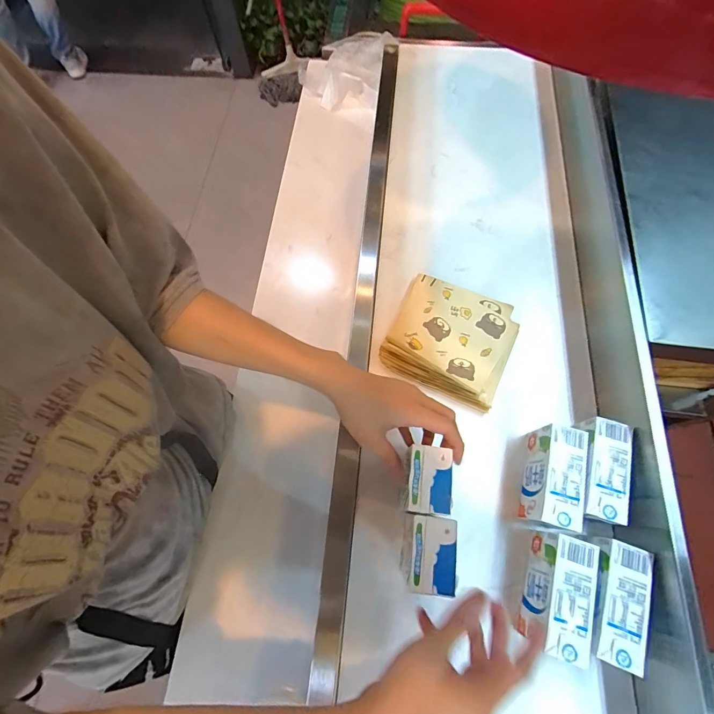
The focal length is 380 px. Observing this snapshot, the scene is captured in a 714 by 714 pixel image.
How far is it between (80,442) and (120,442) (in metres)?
0.038

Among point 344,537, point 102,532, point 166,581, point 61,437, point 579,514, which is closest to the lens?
point 61,437

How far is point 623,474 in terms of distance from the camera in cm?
40.2

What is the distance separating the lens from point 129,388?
0.328m

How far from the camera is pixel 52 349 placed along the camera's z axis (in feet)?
0.865

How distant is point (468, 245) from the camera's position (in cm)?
64.8

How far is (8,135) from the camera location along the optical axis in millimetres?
222

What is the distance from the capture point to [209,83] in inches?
80.28

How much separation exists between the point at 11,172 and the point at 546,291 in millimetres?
642

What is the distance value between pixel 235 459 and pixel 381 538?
0.278m

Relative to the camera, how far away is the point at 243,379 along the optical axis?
65.1 cm

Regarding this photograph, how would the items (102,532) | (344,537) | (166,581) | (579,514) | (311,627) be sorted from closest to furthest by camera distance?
(102,532), (579,514), (166,581), (311,627), (344,537)

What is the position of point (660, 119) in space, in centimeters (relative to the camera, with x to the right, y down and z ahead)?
(49.5, -38.7, 61.5)

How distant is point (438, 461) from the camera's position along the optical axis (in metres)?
0.374

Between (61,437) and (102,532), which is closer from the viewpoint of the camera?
(61,437)

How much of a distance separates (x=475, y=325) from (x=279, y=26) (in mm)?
2149

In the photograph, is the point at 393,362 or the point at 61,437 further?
the point at 393,362

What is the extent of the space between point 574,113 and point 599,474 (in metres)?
0.587

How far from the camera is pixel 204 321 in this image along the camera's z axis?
0.380 m

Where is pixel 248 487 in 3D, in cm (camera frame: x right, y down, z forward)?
(-16.7, 20.1, 58.3)

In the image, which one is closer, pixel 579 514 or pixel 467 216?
pixel 579 514

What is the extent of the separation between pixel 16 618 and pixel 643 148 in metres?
0.944

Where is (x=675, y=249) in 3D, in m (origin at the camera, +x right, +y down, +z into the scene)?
(0.440, -0.149, 0.521)
